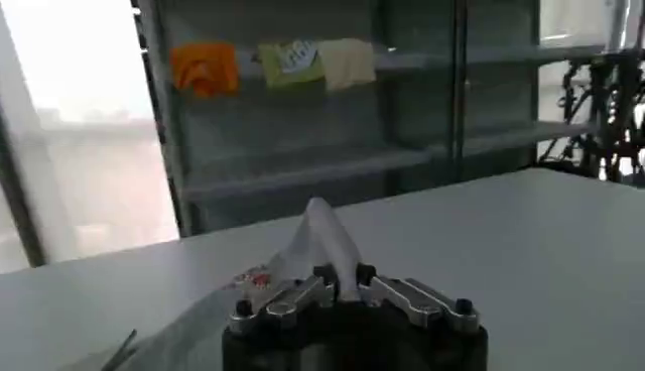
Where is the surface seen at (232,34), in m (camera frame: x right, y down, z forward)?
(-0.367, -0.622, 1.330)

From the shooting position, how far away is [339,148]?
1.46 meters

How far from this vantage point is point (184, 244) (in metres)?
0.51

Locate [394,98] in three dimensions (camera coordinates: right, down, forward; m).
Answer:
(0.329, -0.424, 1.541)

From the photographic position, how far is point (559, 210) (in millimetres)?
524

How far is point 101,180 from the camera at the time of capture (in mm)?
1483

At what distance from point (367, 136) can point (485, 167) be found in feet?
2.48

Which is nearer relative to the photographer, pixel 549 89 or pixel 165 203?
pixel 165 203

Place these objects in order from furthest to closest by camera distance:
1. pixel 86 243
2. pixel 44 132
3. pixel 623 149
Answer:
pixel 623 149 > pixel 86 243 > pixel 44 132

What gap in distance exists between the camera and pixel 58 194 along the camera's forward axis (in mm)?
1449

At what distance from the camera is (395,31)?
1.47 metres

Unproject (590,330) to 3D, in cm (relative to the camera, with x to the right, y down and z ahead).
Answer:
(22.2, 11.7, 27.5)

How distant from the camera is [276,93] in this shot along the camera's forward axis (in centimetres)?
141.0

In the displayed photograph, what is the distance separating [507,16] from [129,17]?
1.79m

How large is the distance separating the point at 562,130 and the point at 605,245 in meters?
1.44

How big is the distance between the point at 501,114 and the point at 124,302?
1.99 meters

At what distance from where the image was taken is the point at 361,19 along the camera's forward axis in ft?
4.86

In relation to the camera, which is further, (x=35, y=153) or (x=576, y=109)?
(x=576, y=109)

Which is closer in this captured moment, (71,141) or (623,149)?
(71,141)

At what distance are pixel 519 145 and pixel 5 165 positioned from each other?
2180 mm

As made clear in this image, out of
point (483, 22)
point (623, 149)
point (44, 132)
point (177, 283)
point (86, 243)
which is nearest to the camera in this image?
point (177, 283)

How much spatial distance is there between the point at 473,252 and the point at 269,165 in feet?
3.08

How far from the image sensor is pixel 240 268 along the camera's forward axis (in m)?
0.42
